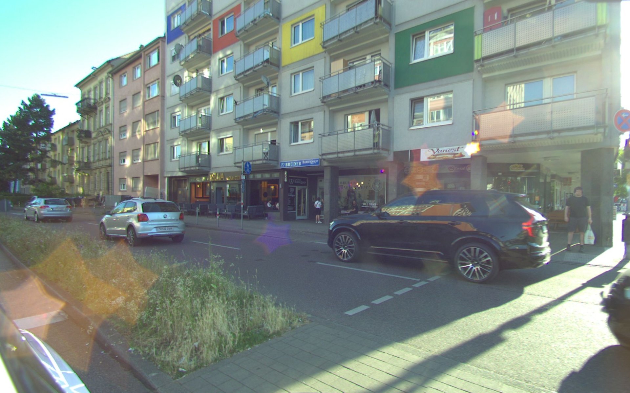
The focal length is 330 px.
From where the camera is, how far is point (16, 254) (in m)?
7.77

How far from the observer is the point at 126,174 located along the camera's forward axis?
118 ft

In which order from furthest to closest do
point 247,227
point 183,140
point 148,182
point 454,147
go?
point 148,182
point 183,140
point 247,227
point 454,147

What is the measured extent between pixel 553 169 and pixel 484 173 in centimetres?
909

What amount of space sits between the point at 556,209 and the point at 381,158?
981 cm

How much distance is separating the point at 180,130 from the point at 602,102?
82.9 feet

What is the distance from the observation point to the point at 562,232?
5.50 m

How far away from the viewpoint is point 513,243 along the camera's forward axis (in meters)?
5.99

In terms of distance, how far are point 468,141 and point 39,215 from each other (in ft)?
72.8

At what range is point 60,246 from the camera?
7.13 meters

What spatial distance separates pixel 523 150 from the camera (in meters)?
11.6

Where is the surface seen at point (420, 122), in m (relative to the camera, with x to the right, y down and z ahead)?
(4.77, -3.08, 14.16)

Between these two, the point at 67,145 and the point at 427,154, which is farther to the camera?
the point at 67,145

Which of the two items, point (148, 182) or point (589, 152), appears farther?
point (148, 182)

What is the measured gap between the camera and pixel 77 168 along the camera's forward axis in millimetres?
43748

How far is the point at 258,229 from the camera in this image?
1578 cm

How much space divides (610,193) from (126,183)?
39021 millimetres

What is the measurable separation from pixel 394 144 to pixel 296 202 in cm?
819

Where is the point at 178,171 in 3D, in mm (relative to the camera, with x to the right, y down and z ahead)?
(-10598, -1885, 26449)

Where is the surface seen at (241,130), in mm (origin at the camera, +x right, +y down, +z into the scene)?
(-4647, -4278, 22204)

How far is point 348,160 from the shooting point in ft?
53.8

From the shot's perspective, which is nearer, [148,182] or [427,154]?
[427,154]

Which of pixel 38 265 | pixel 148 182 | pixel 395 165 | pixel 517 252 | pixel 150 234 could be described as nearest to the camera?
pixel 517 252
